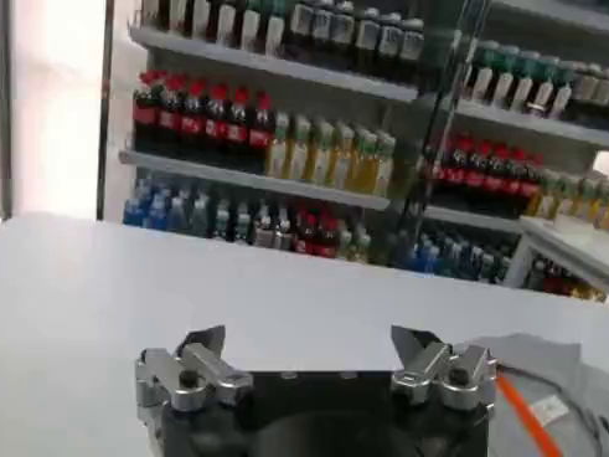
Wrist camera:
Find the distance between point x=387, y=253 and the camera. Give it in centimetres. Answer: 138.8 cm
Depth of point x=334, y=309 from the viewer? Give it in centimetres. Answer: 49.3 cm
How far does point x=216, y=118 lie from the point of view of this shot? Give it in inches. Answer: 50.0 in
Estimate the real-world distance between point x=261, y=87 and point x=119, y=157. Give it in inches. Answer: 23.5 in
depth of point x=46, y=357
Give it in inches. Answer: 12.4 in
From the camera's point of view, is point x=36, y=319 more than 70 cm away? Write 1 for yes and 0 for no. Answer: 0
